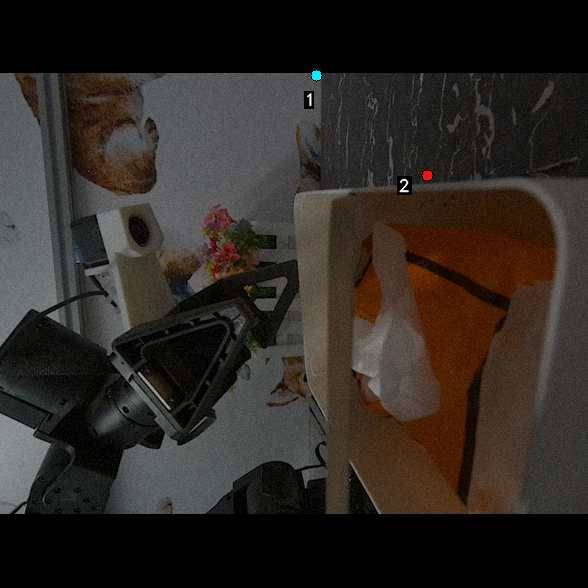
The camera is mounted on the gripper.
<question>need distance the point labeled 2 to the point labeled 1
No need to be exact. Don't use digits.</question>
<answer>Twenty inches</answer>
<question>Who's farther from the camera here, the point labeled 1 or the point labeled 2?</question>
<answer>The point labeled 1</answer>
